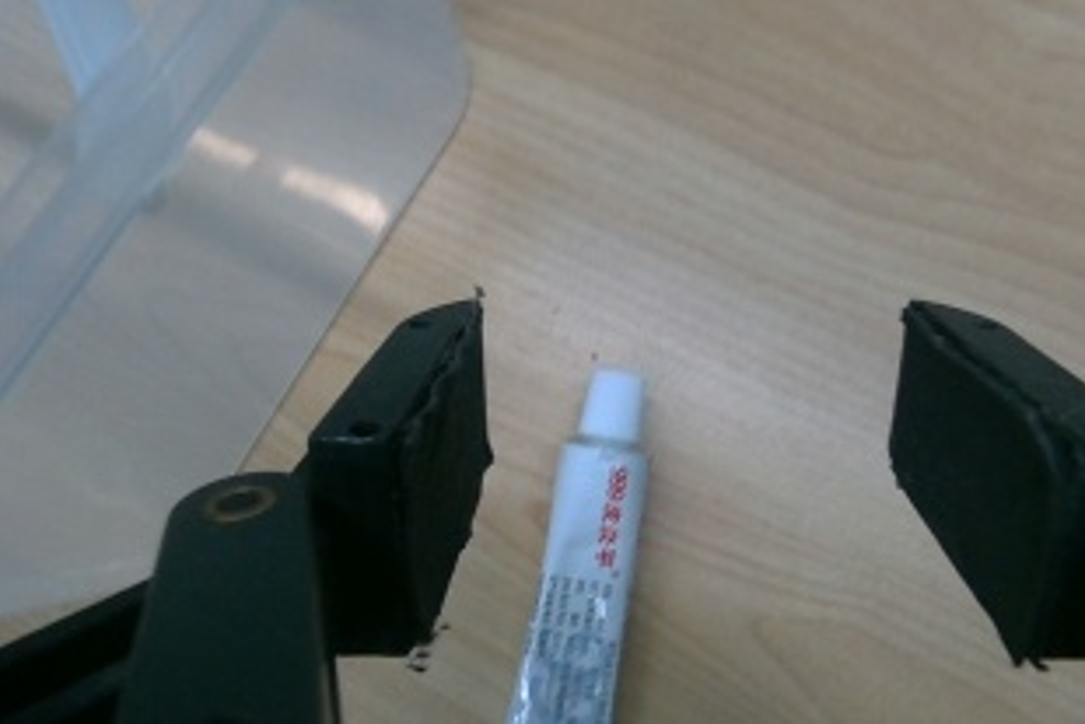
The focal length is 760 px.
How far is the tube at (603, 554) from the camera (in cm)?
16.4
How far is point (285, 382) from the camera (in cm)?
19.1
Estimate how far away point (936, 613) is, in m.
0.178
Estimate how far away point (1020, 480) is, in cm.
7.5
